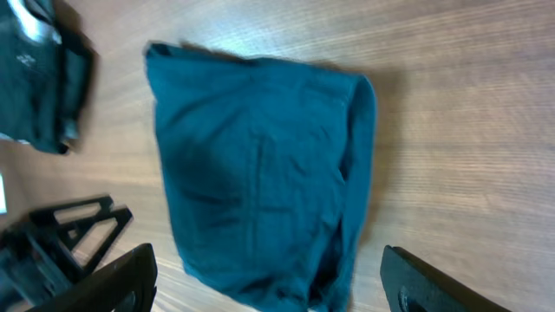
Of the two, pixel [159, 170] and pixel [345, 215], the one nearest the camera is pixel [345, 215].
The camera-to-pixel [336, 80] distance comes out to 8.5 inches.
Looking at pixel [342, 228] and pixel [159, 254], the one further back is pixel [159, 254].
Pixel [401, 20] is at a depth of 8.4 inches.
